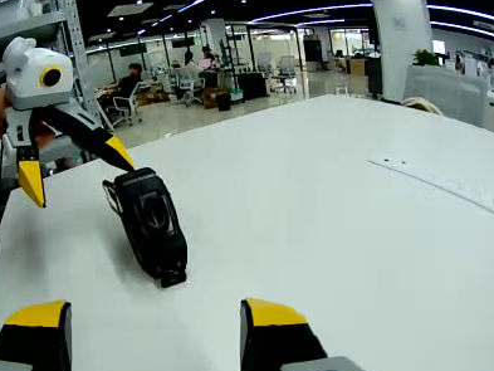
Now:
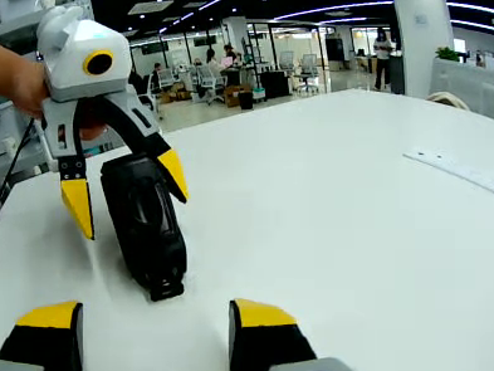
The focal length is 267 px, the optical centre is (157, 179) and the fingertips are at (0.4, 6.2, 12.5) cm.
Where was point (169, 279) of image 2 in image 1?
[175, 269]
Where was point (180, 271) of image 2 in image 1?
[183, 263]
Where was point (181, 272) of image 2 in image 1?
[184, 264]
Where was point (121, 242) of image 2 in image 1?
[131, 241]
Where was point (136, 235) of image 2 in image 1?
[147, 236]
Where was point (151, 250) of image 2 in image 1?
[157, 247]
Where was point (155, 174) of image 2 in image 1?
[160, 186]
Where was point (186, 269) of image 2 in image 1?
[187, 262]
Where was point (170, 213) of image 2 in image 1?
[174, 217]
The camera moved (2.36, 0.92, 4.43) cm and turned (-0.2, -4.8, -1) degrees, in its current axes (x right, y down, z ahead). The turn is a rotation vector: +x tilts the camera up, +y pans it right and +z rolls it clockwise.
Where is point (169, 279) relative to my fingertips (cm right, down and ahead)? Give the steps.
Same point in image 1: (175, 269)
Lens distortion: small
Without the rotation = (175, 269) rotated by (0.2, 4.8, 1) degrees = (196, 269)
Shift in x = 196 - 169 = 27 px
Pixels from centre = 196 - 157 = 39 px
Depth = (focal length * move right - pixels from centre * move ahead) / shift = (267 * 2.36 - 39 * 4.43) / 27 = (630.12 - 172.77) / 27 = 457.35 / 27 = 16.9 cm
Right of the camera ≈ 0.8 cm
Down from the camera ≈ 6.7 cm
From the fingertips = (right, down, depth) - fingertips = (0.8, 6.7, 16.9) - (0.4, 6.2, 12.5) = (0.4, 0.5, 4.4) cm
Between the fingers? no
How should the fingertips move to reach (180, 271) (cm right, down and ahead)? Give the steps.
Same point in image 1: (183, 263)
Lens distortion: small
Without the rotation = (183, 263) rotated by (0.2, 4.8, 1) degrees = (204, 264)
Shift in x = 204 - 180 = 24 px
Pixels from centre = 204 - 157 = 47 px
Depth = (focal length * move right - pixels from centre * move ahead) / shift = (267 * 2.36 - 47 * 4.43) / 24 = (630.12 - 208.21) / 24 = 421.91 / 24 = 17.6 cm
Right of the camera ≈ 1.6 cm
Down from the camera ≈ 6.4 cm
From the fingertips = (right, down, depth) - fingertips = (1.6, 6.4, 17.6) - (0.4, 6.2, 12.5) = (1.2, 0.2, 5.1) cm
Between the fingers? no
